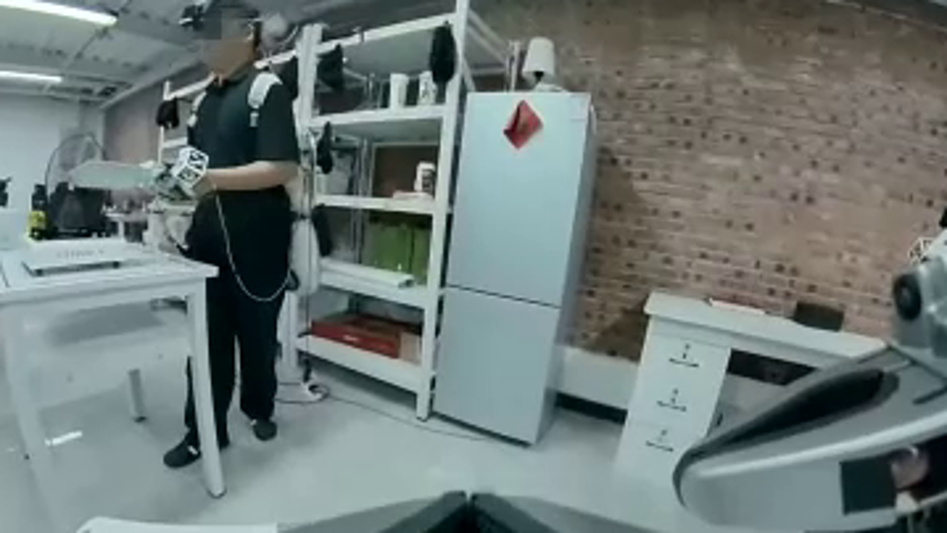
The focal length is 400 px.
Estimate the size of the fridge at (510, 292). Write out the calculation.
Actual span: about 144.0 cm
Edges: (494, 430), (534, 92)
Span in the image = sqrt((534 - 494)^2 + (430 - 92)^2) = 340 px
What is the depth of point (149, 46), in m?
3.36
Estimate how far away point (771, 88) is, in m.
1.49
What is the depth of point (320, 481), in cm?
135.3
